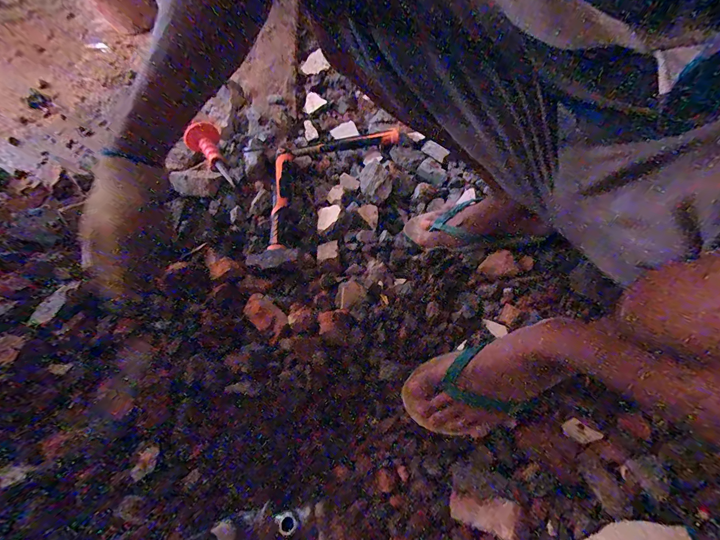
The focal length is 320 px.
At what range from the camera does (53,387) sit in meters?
0.453

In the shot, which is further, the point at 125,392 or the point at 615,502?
the point at 125,392

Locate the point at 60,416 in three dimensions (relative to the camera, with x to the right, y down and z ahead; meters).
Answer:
(-0.407, 0.199, 0.440)

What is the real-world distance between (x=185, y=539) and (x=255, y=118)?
32.09 inches

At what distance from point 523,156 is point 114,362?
0.646m

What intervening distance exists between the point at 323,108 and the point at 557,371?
77.0cm

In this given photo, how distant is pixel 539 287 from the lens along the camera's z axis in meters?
0.520

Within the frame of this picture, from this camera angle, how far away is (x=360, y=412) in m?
0.511

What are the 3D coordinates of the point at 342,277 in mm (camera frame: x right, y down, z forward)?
(-32, 13, 594)

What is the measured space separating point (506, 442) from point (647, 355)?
0.207 m

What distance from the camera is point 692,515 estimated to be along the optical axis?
0.322m

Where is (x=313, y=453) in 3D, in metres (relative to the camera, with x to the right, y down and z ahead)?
(-0.071, 0.280, 0.496)

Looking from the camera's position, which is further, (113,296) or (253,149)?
(253,149)

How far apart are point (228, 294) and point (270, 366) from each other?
0.151m

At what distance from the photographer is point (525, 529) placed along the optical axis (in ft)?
1.237

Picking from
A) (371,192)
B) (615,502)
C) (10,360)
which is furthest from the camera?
(371,192)

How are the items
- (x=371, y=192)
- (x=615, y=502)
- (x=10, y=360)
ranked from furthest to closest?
(x=371, y=192)
(x=10, y=360)
(x=615, y=502)

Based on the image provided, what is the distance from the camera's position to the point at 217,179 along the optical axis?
2.268 feet

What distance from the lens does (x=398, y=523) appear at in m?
0.450

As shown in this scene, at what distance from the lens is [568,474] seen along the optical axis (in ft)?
1.292

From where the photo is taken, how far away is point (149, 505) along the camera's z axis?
0.436 m

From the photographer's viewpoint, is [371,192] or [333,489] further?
[371,192]

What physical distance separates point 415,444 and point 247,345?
302mm
